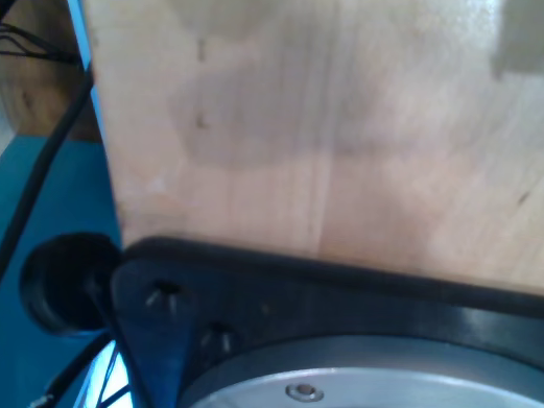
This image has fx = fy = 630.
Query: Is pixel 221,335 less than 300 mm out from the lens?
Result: Yes
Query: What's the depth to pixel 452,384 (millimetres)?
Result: 131 mm
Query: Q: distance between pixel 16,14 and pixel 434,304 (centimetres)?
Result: 97.7 cm
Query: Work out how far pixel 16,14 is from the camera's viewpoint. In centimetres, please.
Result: 96.1 cm
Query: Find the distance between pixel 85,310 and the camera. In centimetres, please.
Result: 14.7 cm
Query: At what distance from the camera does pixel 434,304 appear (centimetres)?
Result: 12.9 cm
